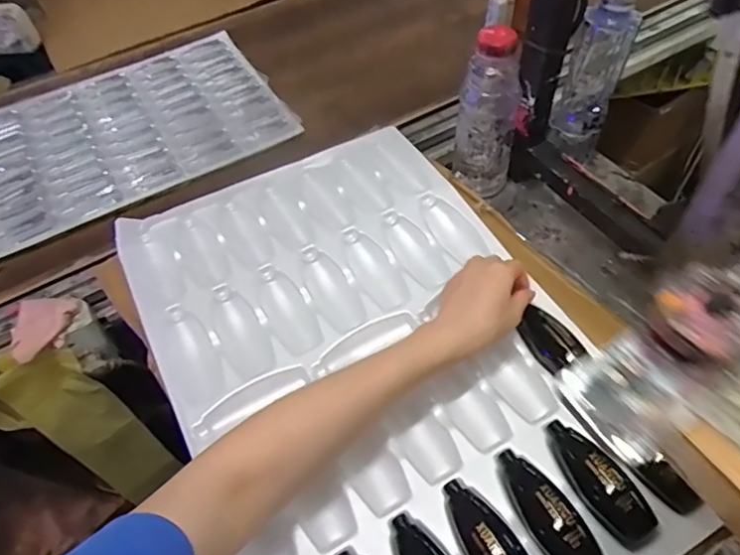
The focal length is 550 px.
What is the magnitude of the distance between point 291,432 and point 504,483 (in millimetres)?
184

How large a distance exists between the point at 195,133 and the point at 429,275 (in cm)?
48.5

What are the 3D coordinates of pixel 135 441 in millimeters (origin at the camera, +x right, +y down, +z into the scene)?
(-350, 245, 837)

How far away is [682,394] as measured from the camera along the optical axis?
0.178 m

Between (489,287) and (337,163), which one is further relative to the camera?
(337,163)

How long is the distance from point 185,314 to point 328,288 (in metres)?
0.149

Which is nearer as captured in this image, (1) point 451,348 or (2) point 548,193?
(1) point 451,348

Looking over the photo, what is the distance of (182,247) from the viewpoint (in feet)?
2.028

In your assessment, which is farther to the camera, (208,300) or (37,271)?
(37,271)

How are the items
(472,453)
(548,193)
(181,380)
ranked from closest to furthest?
(472,453) < (181,380) < (548,193)

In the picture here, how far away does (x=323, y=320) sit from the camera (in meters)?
0.555

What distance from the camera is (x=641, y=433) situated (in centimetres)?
17.1

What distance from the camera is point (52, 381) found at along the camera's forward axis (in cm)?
68.9

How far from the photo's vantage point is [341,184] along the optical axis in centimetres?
67.0

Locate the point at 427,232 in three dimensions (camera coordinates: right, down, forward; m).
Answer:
(0.064, -0.050, 0.615)

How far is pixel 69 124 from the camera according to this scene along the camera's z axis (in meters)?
0.910

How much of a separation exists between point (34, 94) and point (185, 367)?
736 millimetres

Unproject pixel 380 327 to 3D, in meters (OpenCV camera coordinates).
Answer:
(0.011, 0.049, 0.550)

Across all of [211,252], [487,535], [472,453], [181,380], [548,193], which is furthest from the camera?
[548,193]

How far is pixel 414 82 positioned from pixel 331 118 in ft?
0.591

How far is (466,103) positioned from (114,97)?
0.642 metres

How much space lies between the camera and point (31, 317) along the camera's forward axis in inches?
26.37

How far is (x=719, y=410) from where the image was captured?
0.579ft
